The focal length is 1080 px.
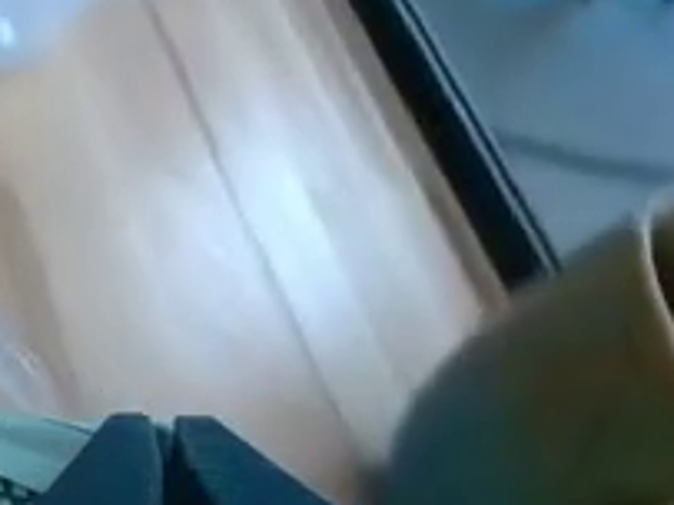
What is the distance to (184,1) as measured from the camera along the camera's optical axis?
17.01 inches

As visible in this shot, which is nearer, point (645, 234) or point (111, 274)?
point (645, 234)

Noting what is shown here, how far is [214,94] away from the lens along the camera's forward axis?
409 millimetres

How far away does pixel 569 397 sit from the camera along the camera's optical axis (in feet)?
0.89

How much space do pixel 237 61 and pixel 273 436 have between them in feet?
0.56

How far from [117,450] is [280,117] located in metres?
0.34

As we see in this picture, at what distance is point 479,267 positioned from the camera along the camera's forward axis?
46.9cm

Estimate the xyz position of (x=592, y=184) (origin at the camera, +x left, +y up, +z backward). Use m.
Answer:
(-0.637, 0.174, -3.045)

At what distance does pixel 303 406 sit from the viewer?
34.1cm

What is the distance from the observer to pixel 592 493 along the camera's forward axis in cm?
26.8

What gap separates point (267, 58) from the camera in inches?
17.77

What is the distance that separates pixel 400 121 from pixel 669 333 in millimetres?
253

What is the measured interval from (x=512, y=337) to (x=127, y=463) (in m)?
0.21

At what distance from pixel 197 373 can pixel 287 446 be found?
3.5cm

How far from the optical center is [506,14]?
3.36 m

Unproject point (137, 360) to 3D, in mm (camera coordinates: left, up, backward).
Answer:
(56, -30, -302)

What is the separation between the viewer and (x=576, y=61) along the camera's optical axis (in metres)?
3.49

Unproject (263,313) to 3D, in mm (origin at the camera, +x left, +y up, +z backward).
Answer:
(24, -20, -354)

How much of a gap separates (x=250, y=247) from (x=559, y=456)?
0.14m
